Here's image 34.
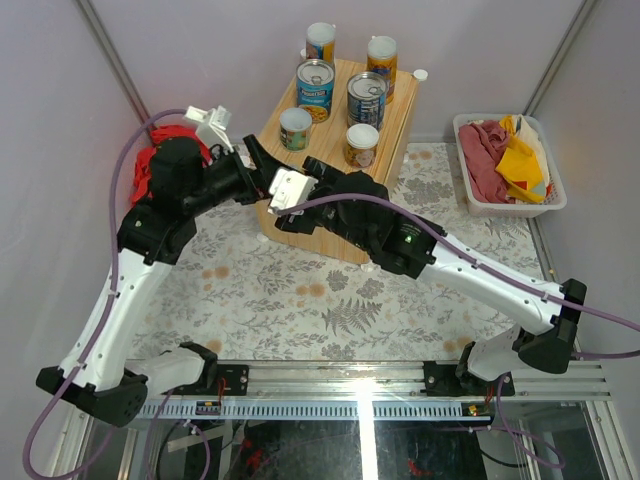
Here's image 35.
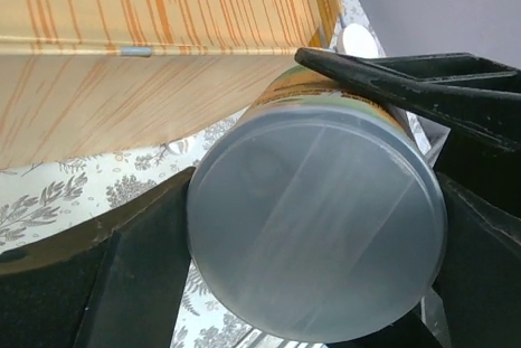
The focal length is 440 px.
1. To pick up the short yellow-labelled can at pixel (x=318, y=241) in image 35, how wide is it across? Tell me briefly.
Best guess: 7.1 cm.
